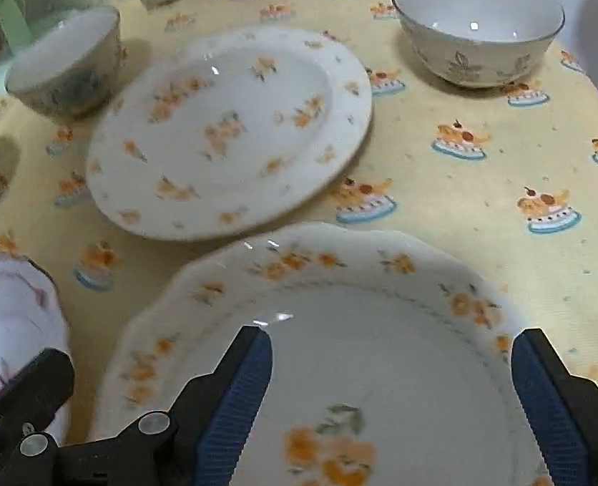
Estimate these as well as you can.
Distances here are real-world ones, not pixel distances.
what is distance between the spot at pixel (33,214) and the spot at pixel (543,365)
Tell me briefly. Straight line: 371 millimetres.
Compute the norm of the vector from the spot at pixel (282,50) to the spot at pixel (329,338). Tell me briefly. roughly 229 millimetres
How far apart are the spot at pixel (151,262) and the spot at pixel (131,224) in real space, point to point? Tell me briefly. Around 33 millimetres, point to point.
depth of the spot at pixel (282,50)
Tell me briefly. Roughly 324 millimetres from the viewpoint.
So how far away from us is the spot at pixel (131,224) in this picture? Tell me briefly. It's roughly 249 millimetres from the lens.
Tell me how far into the scene the spot at pixel (543,365) sits, measured from the camera. Tell me briefly. Roughly 87 millimetres from the viewpoint.
